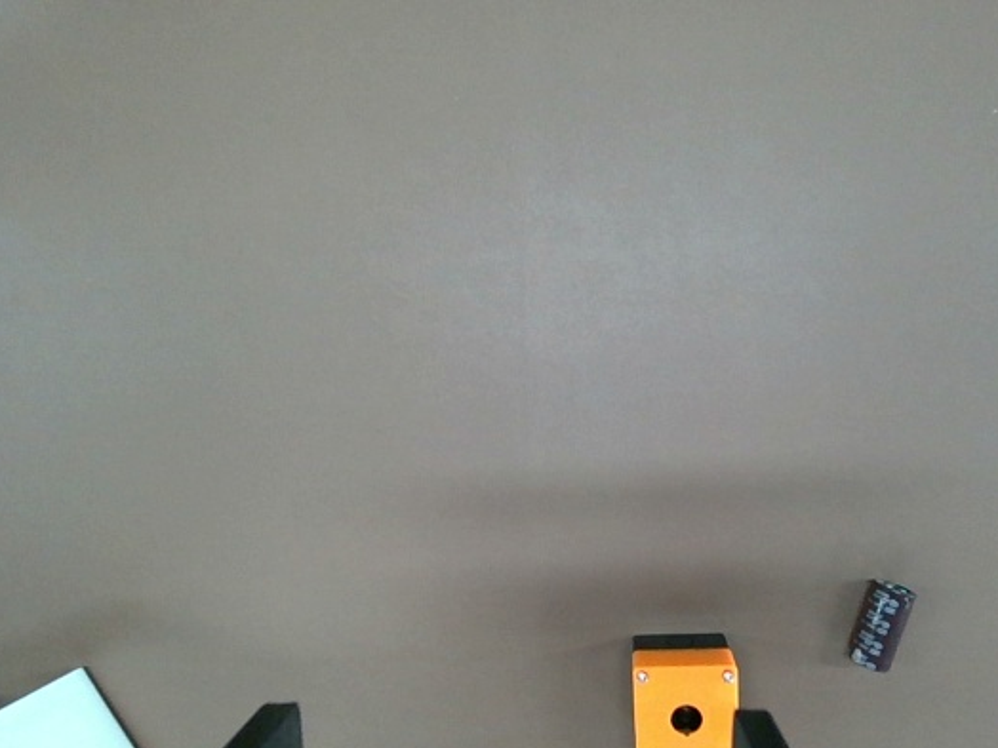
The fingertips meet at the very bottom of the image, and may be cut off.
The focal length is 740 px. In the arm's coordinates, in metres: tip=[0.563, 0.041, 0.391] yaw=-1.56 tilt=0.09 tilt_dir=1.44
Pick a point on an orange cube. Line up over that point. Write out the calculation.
Orange cube: at (684, 707)
Spot straight below the gripper: (599, 484)
Gap right in the picture ≈ 0.061 m
Gap up in the picture ≈ -0.156 m
Picture right, in the arm's axes = (cos(yaw), sin(yaw)) = (cos(-1.56), sin(-1.56)) = (0.011, -1.000)
Picture up, in the arm's axes = (-sin(yaw), cos(yaw)) = (1.000, 0.011)
Move = gap right · picture right + gap up · picture up = 0.061 · (0.011, -1.000) + (-0.156) · (1.000, 0.011) = (-0.155, -0.063) m
Target = tip + move = (0.563, 0.041) + (-0.155, -0.063) = (0.408, -0.022) m
Distance to move = √((-0.155)² + (-0.063)²) = 0.167 m
Lined up before moving (within 0.02 m)? 0.167 ≥ 0.02, so no
